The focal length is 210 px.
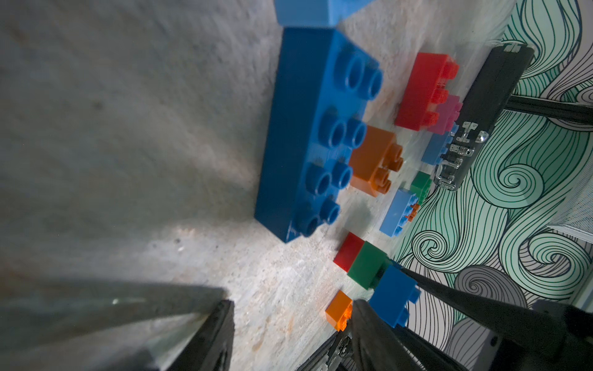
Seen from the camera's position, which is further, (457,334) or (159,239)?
(457,334)

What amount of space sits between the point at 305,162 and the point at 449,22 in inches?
8.16

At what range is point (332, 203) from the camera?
8.8 centimetres

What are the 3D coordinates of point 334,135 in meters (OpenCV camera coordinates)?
(0.014, -0.017, 0.069)

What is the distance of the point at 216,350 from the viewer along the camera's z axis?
0.072m

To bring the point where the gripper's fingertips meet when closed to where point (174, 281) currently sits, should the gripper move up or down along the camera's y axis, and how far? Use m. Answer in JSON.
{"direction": "up", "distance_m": 0.021}

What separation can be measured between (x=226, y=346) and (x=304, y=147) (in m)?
0.079

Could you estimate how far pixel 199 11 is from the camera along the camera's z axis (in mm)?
46

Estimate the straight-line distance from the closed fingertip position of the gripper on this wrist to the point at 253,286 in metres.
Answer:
0.026

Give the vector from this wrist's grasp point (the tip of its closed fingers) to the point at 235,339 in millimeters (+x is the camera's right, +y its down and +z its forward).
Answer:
(-33, 30, 24)

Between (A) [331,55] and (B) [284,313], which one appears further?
(B) [284,313]

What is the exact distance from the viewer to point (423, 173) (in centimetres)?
36.6

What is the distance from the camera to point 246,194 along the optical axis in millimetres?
79

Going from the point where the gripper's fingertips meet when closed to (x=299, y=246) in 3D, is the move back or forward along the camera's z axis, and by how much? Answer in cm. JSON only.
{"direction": "forward", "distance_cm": 3.8}

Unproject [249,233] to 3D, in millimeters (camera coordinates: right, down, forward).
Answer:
(-19, 18, 90)

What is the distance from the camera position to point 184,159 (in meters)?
0.057

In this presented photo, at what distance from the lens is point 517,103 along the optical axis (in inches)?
26.25

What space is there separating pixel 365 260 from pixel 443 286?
0.178 feet

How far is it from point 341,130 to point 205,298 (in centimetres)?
8.1

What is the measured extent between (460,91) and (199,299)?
1.544 feet

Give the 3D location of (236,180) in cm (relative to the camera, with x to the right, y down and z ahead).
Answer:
(-2.0, -0.3, 7.3)

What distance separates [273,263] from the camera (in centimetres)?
11.7

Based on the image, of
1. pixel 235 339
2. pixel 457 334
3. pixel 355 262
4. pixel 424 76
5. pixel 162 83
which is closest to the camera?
pixel 162 83

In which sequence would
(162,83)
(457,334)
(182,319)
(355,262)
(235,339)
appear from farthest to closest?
(457,334) → (355,262) → (235,339) → (182,319) → (162,83)

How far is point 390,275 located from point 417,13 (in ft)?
0.524

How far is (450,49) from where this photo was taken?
21.1 cm

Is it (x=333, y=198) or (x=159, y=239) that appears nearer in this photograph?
(x=159, y=239)
